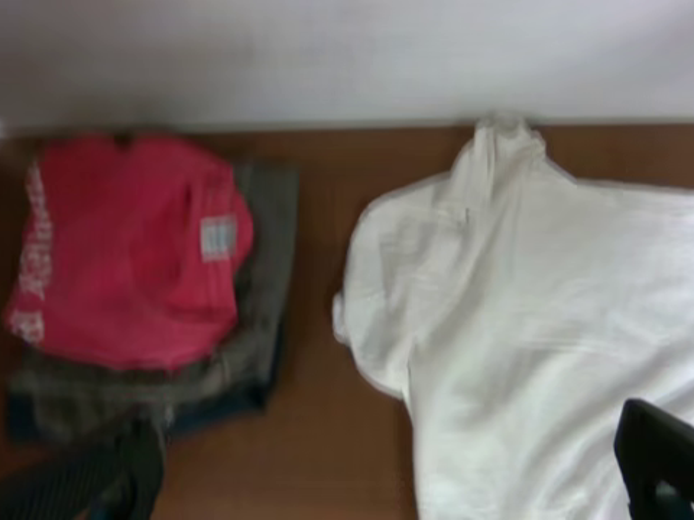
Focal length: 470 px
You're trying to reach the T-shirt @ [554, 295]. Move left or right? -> right
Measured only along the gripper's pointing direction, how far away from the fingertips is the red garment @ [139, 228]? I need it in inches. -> roughly 13.4 inches
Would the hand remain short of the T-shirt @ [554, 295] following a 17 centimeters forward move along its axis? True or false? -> true
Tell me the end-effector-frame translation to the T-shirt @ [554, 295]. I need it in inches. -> right 6.7 inches, down 7.0 inches, forward 14.1 inches
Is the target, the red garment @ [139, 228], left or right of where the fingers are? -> left
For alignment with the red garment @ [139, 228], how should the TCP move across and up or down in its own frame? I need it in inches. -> left 9.5 inches, down 3.8 inches
